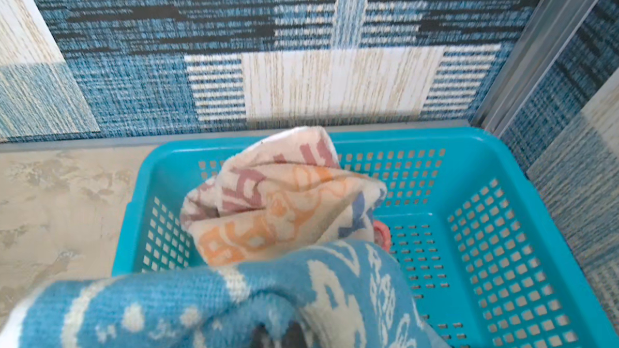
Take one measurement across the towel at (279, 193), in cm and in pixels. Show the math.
Physical span: about 19.5 cm
Edge pixels: (183, 203), (385, 184)
Span in the image = sqrt((385 - 183)^2 + (203 - 184)^2) = 203 px
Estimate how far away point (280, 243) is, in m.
0.285
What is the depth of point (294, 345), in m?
0.083
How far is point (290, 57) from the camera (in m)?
0.435
